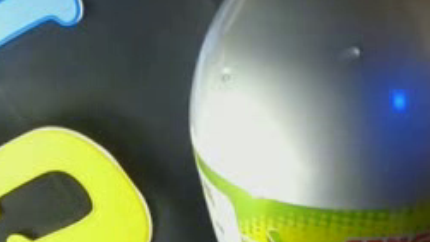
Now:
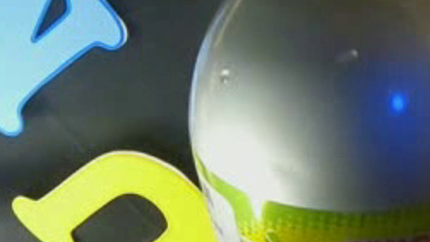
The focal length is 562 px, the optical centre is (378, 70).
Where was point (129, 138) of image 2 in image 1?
[68, 115]
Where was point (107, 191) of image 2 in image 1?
[37, 165]
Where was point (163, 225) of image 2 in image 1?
[88, 207]
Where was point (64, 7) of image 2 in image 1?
out of view
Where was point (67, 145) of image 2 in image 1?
[6, 113]
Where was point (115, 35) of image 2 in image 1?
[71, 11]
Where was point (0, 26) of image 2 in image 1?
out of view
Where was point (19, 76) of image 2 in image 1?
out of view
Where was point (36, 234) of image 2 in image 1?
out of view
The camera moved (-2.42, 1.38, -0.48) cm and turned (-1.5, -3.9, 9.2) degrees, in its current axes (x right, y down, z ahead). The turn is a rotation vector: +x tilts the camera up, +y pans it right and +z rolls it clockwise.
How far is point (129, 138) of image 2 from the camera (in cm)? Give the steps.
In image 1: (68, 115)
Lens distortion: too large to triangulate
Depth by eye ≈ 79.7 cm
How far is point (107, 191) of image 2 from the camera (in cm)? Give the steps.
In image 1: (37, 165)
Lens distortion: too large to triangulate
Depth by eye ≈ 79.4 cm
